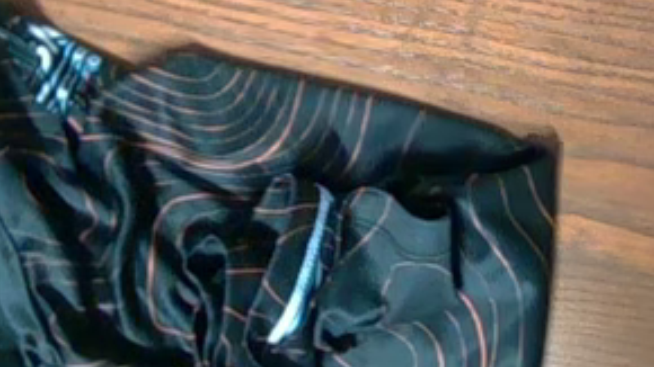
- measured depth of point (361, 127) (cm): 33.2
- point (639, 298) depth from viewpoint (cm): 32.2
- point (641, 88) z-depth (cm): 31.4
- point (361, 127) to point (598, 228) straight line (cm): 11.6
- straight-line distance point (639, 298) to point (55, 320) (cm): 26.7
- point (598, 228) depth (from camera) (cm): 32.3
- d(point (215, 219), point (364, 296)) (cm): 7.8
